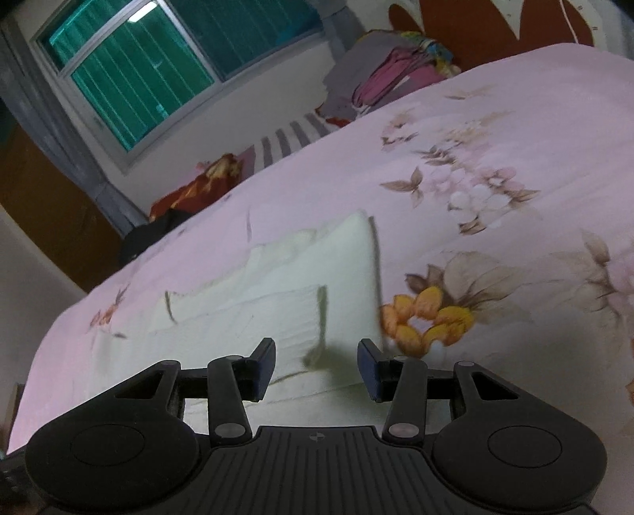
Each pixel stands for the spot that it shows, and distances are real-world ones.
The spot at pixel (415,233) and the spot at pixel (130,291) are 17.9 inches apart.
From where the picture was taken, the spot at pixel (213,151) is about 65.0 inches away.
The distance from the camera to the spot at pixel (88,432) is 1.7 inches.
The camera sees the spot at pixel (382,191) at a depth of 11.6 inches.
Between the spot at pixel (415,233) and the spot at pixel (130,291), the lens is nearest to the spot at pixel (415,233).
